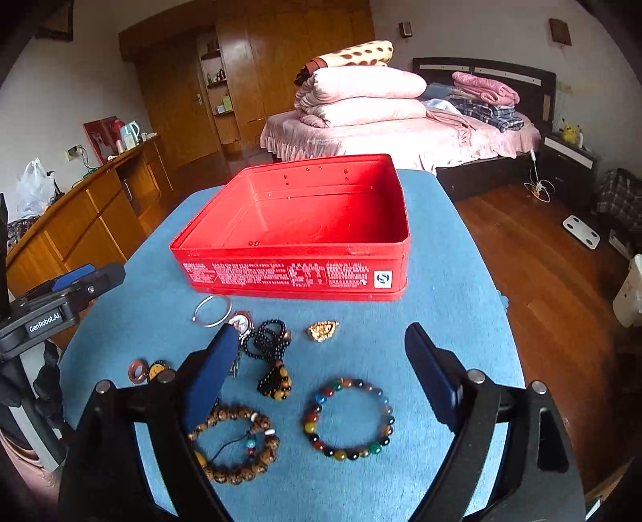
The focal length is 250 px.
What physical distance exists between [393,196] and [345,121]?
936 mm

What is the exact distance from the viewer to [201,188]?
87.14 inches

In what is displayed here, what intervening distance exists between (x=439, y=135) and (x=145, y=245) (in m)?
1.255

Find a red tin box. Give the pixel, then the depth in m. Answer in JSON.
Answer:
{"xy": [289, 276], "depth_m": 0.224}

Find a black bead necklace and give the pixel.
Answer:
[273, 357]

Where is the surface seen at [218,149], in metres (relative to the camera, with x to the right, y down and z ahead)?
(-1.625, -1.789, 3.343)

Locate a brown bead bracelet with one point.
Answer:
(235,446)

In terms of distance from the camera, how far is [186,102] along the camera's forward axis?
2707 mm

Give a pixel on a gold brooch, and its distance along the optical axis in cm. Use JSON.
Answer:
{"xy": [323, 329], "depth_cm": 21.0}

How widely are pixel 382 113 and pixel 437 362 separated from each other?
1.297 metres

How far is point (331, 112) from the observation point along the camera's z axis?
3.344ft

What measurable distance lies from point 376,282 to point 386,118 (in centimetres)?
119.8

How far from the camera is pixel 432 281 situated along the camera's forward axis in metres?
0.236

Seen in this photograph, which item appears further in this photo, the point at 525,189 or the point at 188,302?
the point at 525,189

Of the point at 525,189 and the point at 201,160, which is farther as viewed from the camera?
the point at 201,160

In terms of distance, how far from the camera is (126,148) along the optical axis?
1.311 meters

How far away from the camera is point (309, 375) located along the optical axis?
0.601ft

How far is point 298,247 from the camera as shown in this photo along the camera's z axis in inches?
7.83

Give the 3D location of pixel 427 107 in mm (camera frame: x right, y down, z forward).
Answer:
(654, -968, 1206)

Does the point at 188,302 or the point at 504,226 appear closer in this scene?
the point at 188,302

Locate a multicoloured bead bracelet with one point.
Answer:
(346, 418)

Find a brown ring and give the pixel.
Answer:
[136, 369]

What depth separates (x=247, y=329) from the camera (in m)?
0.217
